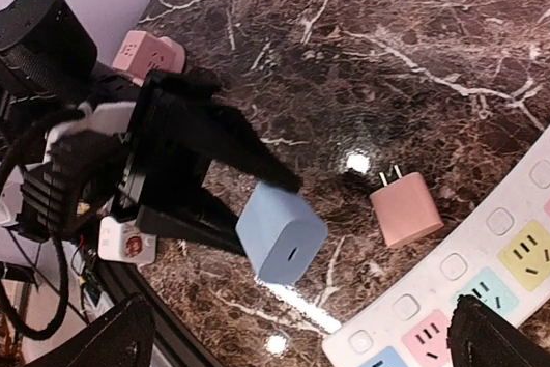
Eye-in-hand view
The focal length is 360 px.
### Suppose someone mistakenly exchanged the positions of the pink plug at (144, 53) and the white power strip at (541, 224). Would the pink plug end up on the right or left of the white power strip from this camera's view?
right

### Using column numbers that increase to the right, is the column of the pink plug the smaller number compared with the white power strip?
yes

### After turning the picture upside down, would the white power strip end up nearer the top edge than the pink plug?
yes

